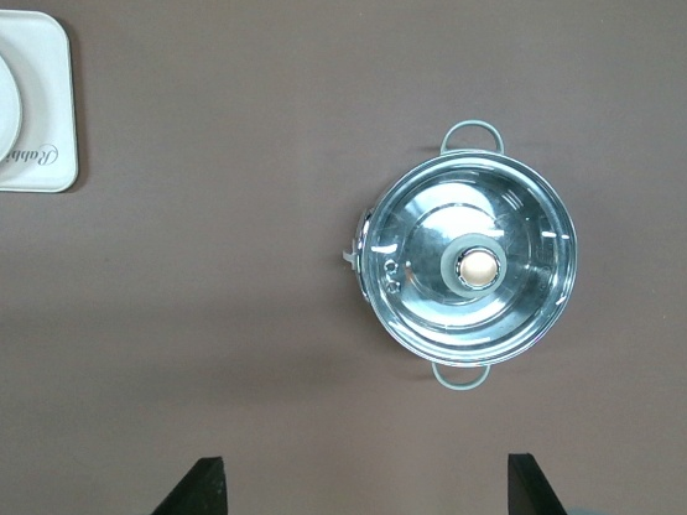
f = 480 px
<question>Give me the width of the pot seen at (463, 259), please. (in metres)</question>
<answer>0.239 metres</answer>
